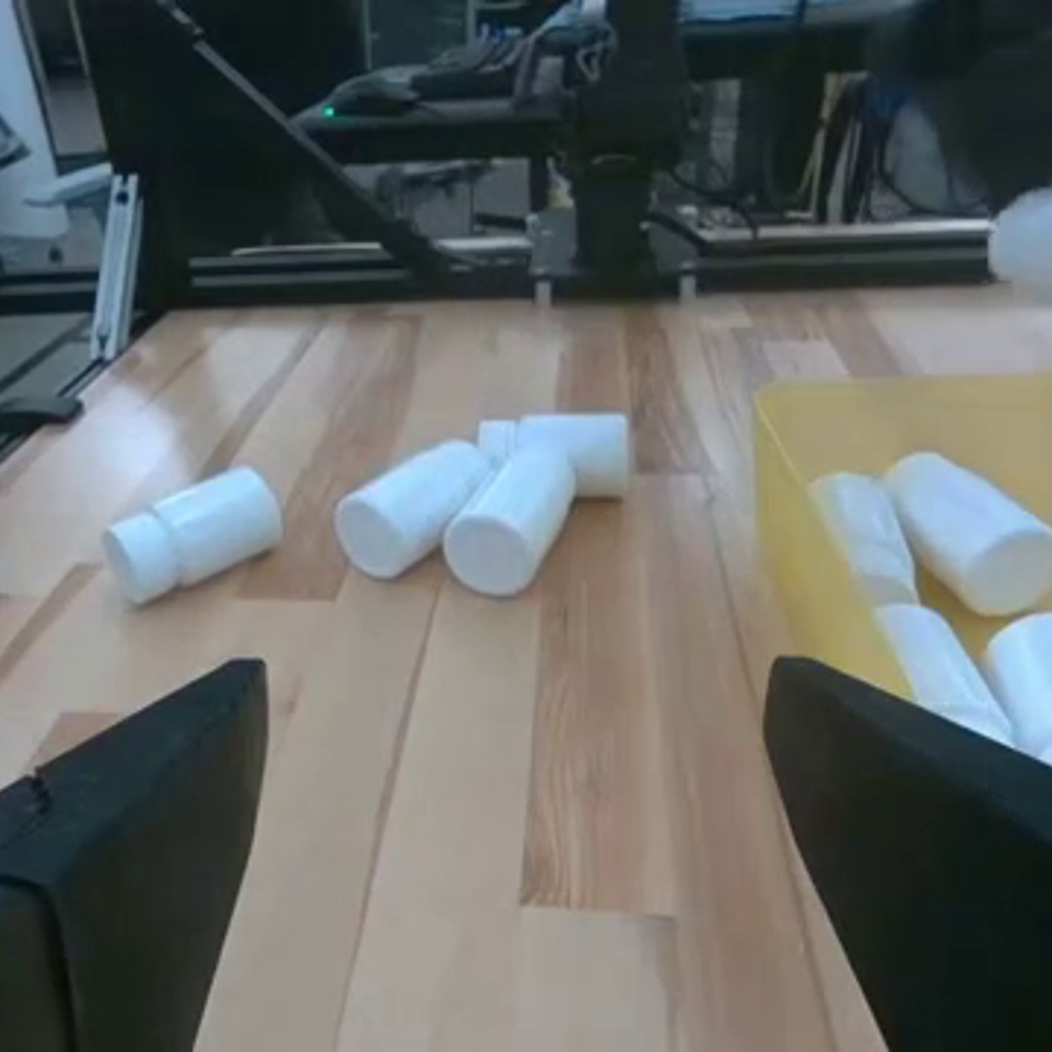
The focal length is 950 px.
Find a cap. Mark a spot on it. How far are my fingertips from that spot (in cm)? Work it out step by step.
Where the fingertips would meet: at (522, 692), depth ≈ 10.9 cm
Cap: at (144, 556), depth ≈ 39.6 cm
Ahead = object depth − fingertip depth = 39.6 − 10.9 = 28.7 cm
Right of the fingertips ≈ -13.0 cm
Down from the fingertips ≈ -0.8 cm
Total distance = √(ahead² + right² + down²) = √(28.7² + (-13.0)² + (-0.8)²) = 31.5 cm
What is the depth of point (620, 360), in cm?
61.2
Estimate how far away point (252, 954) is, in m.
0.26
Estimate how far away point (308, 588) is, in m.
0.41
